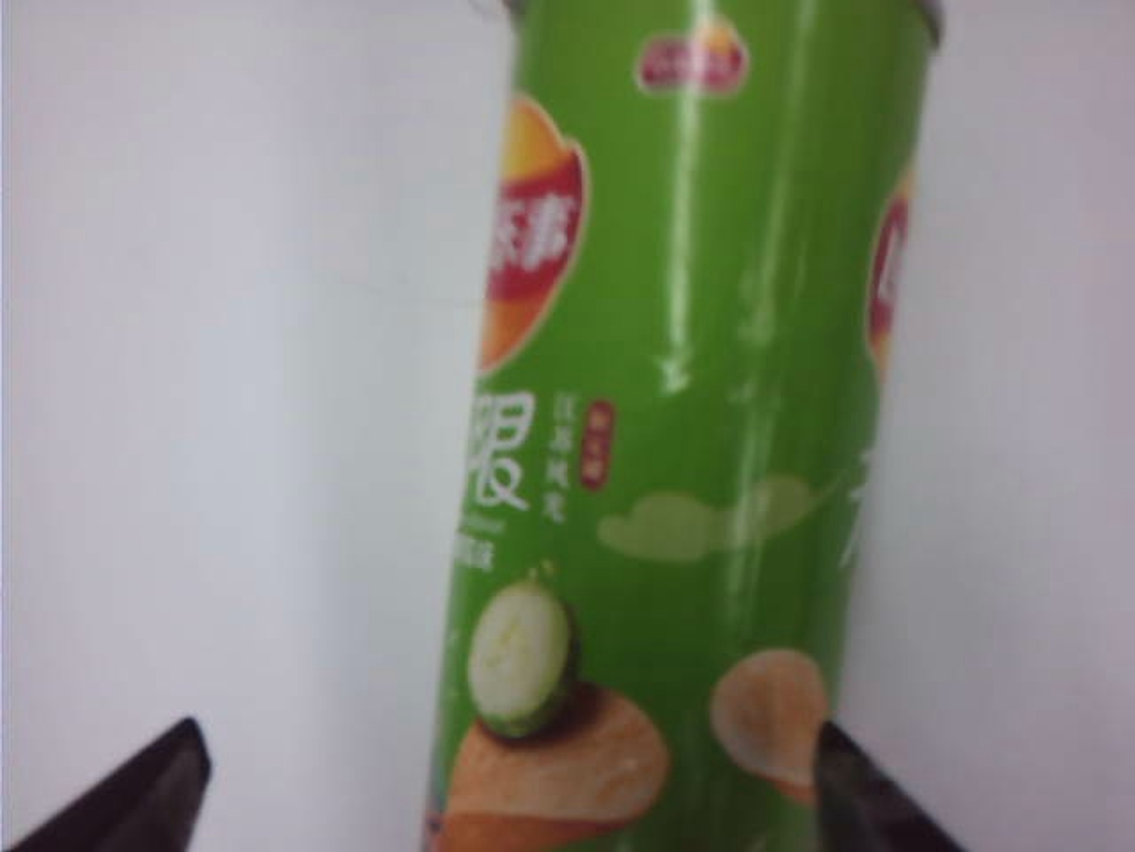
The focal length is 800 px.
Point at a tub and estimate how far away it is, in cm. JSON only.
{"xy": [692, 444], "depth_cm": 10.6}
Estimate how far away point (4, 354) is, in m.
0.226
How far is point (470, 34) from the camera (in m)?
0.188
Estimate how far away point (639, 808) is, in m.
0.108
